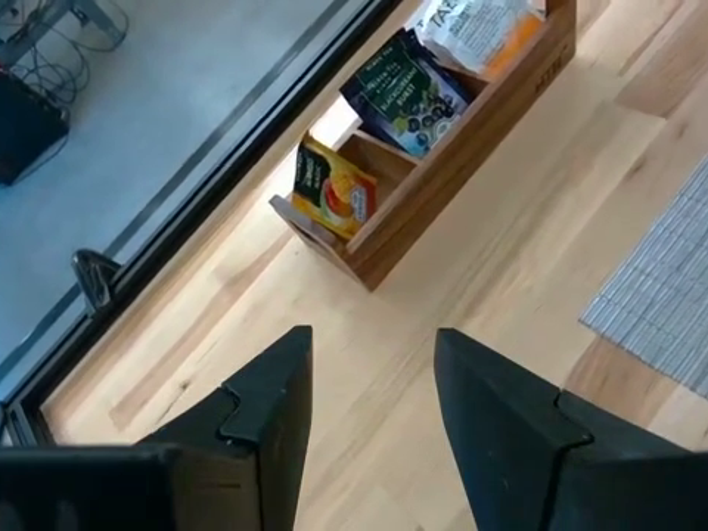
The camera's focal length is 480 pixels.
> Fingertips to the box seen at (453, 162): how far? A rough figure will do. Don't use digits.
twenty-five centimetres
